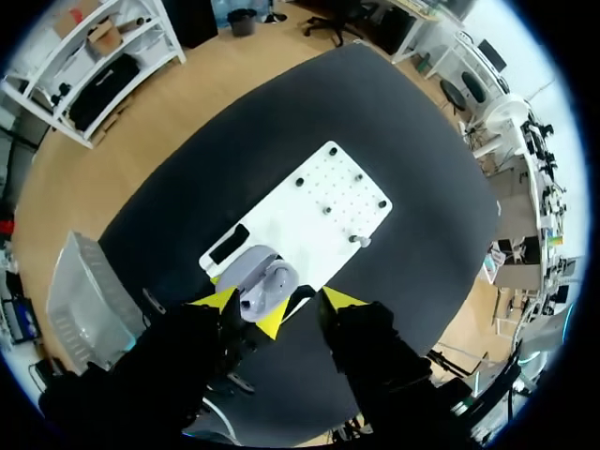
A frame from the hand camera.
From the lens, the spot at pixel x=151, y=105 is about 109.3 cm away.
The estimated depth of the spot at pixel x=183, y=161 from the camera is 30.5 cm.
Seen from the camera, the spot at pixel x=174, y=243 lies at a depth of 28.7 cm.
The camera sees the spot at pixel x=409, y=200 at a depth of 32.0 cm.
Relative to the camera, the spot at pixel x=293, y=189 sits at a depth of 30.2 cm.
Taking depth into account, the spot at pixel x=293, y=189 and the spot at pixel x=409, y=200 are 21.9 cm apart.
